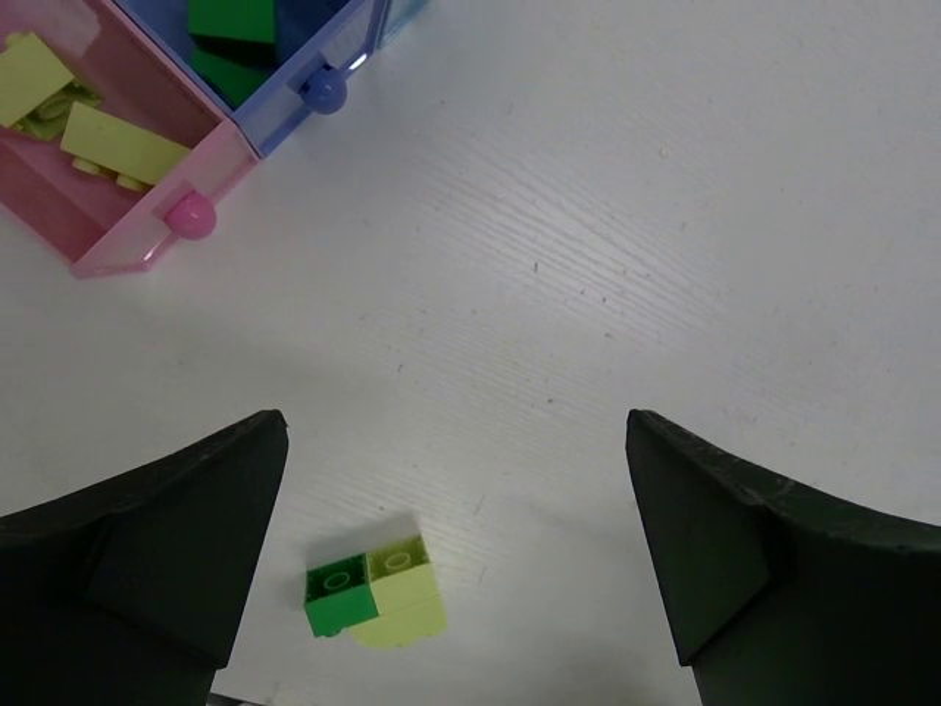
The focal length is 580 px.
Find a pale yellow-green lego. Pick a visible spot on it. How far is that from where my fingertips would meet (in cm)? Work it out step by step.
Where the fingertips would meet: at (452, 424), depth ≈ 14.9 cm
Pale yellow-green lego: at (103, 140), depth ≈ 21.7 cm
Forward = object depth − fingertip depth = 21.7 − 14.9 = 6.8 cm
Right of the fingertips ≈ -13.5 cm
Down from the fingertips ≈ -10.0 cm
Straight-line distance = √(forward² + right² + down²) = √(6.8² + (-13.5)² + (-10.0)²) = 18.1 cm
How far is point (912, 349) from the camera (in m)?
0.376
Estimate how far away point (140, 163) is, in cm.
22.1
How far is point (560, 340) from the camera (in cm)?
31.4
